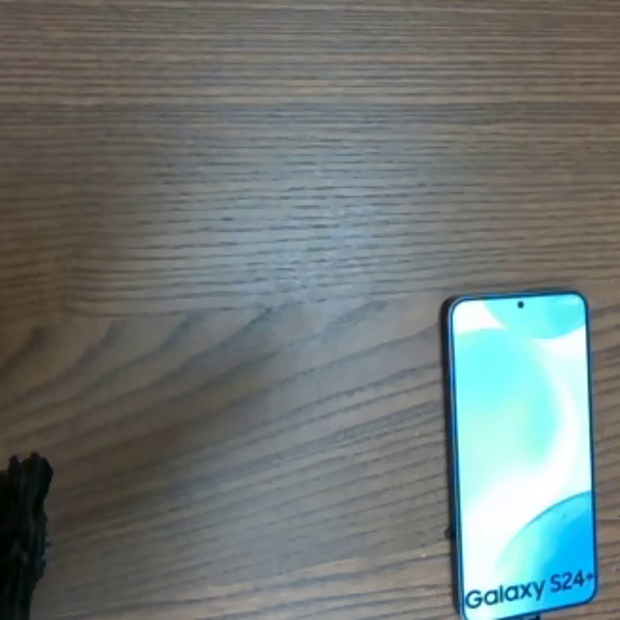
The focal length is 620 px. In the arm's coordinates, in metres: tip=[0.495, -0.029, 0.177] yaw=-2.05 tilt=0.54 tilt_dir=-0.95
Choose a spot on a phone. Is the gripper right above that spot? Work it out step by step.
Phone: at (518, 354)
Going straight down, the gripper lands at: (231, 370)
Offset right in the picture ≈ 0.135 m
Offset up in the picture ≈ 0.006 m
Picture right, in the arm's axes = (cos(yaw), sin(yaw)) = (cos(-2.05), sin(-2.05)) = (-0.461, -0.887)
Picture up, in the arm's axes = (-sin(yaw), cos(yaw)) = (0.887, -0.461)
Move = offset right × picture right + offset up × picture up = 0.135 × (-0.461, -0.887) + 0.006 × (0.887, -0.461) = (-0.057, -0.123) m
New position = tip + move = (0.495, -0.029) + (-0.057, -0.123) = (0.438, -0.152) m
Distance to move = √((-0.057)² + (-0.123)²) = 0.136 m
Lined up (within 0.02 m)? 0.136 ≥ 0.02, so no
